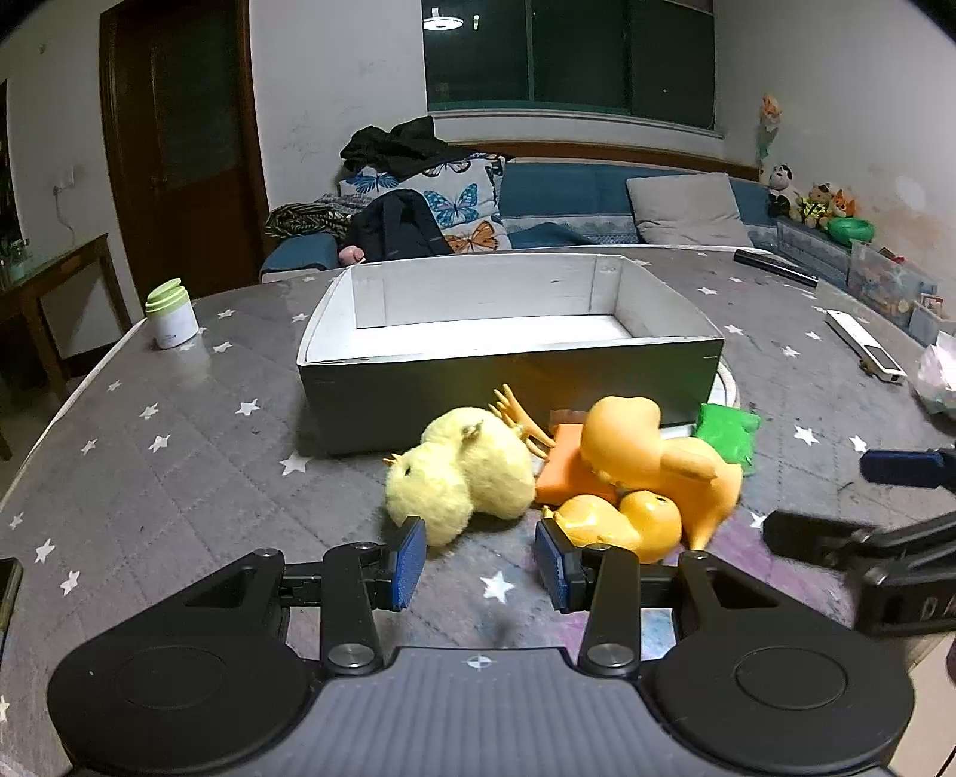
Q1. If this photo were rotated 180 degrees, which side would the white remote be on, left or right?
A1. left

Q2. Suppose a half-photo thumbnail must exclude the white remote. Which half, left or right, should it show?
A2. left

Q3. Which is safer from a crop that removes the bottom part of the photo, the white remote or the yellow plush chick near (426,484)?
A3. the white remote

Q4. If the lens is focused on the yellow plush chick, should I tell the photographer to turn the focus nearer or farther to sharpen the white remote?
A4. farther

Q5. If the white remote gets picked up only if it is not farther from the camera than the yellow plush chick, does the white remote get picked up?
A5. no

